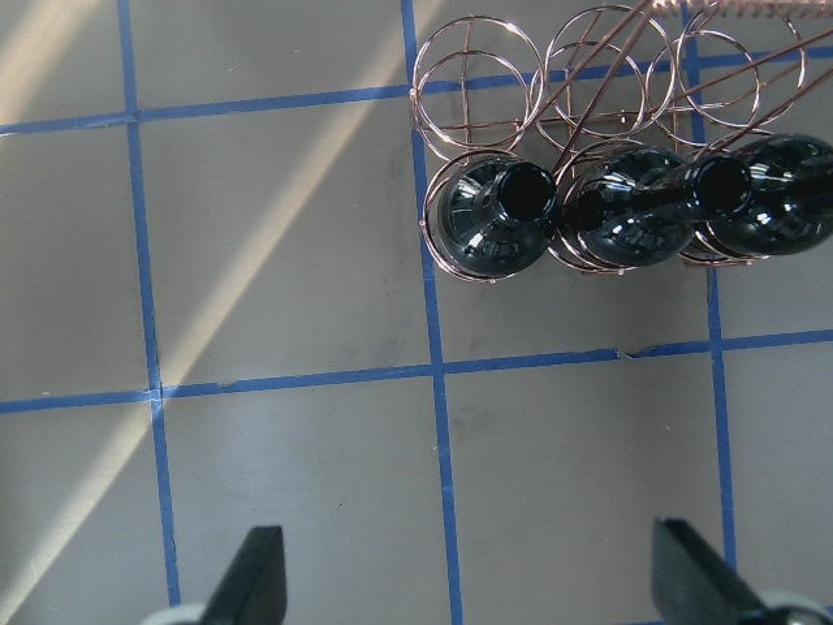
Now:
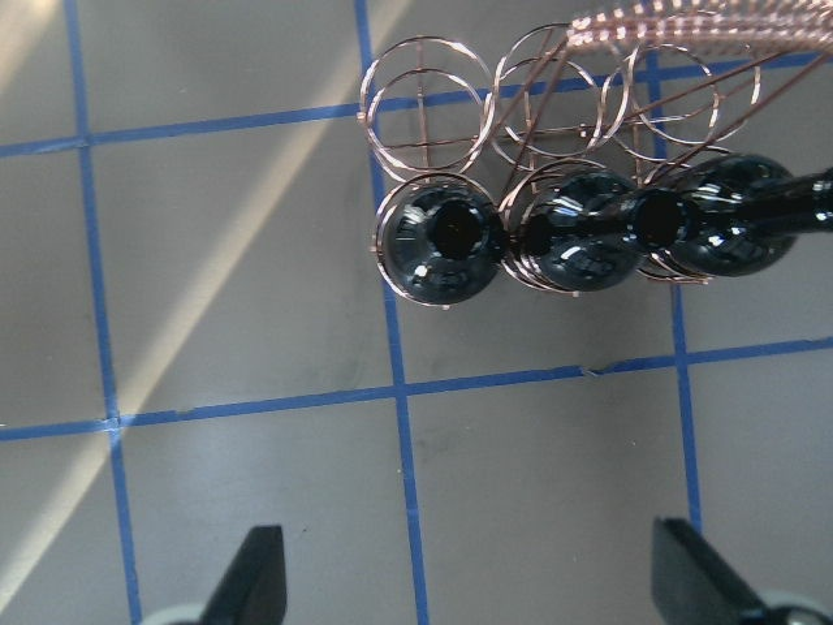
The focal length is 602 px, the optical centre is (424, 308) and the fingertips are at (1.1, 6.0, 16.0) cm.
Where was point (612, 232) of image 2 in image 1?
[671, 202]
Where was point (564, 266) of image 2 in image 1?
[614, 240]
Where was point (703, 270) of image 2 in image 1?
[750, 249]
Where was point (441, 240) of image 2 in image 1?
[510, 202]
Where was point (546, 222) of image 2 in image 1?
[597, 197]
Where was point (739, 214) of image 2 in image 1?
[790, 191]
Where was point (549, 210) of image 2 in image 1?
[601, 186]
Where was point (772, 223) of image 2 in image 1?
[822, 199]
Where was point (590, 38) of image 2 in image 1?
[663, 1]
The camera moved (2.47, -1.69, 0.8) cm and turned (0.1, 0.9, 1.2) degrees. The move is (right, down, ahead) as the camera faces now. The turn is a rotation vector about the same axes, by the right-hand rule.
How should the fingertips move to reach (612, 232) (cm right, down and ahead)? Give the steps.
Same point in image 1: (671, 202)
Lens distortion: small
With the camera's turn undone = (671, 202) rotated by (-0.1, -0.9, -1.2) degrees = (658, 199)
Shift in x = 658 - 612 = 46 px
Pixels from centre = 658 - 424 = 234 px
Depth = (focal length · move right - pixels from centre · move ahead) / shift = (602 · 2.47 - 234 · 0.8) / 46 = (1486.94 - 187.2) / 46 = 1299.74 / 46 = 28.3 cm
Right of the camera = (x - centre x) · depth / focal length = (612 - 424) · 28.3 / 602 = 8.8 cm
Down from the camera = (y - centre y) · depth / focal length = (232 - 308) · 28.3 / 602 = -3.6 cm
Offset = (right, down, depth) - fingertips = (8.8, -3.6, 28.3) - (1.1, 6.0, 16.0) = (7.7, -9.6, 12.3) cm
Is that point where the fingertips would close? no
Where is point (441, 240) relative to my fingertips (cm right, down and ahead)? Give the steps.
Same point in image 1: (510, 202)
Lens distortion: small
With the camera's turn undone = (510, 202) rotated by (-0.1, -0.9, -1.2) degrees = (498, 202)
Shift in x = 498 - 441 = 57 px
Pixels from centre = 498 - 424 = 74 px
Depth = (focal length · move right - pixels from centre · move ahead) / shift = (602 · 2.47 - 74 · 0.8) / 57 = (1486.94 - 59.2) / 57 = 1427.74 / 57 = 25.0 cm
Right of the camera = (x - centre x) · depth / focal length = (441 - 424) · 25.0 / 602 = 0.7 cm
Down from the camera = (y - centre y) · depth / focal length = (240 - 308) · 25.0 / 602 = -2.8 cm
Offset = (right, down, depth) - fingertips = (0.7, -2.8, 25.0) - (1.1, 6.0, 16.0) = (-0.4, -8.8, 9.0) cm
Is that point where the fingertips would close? no
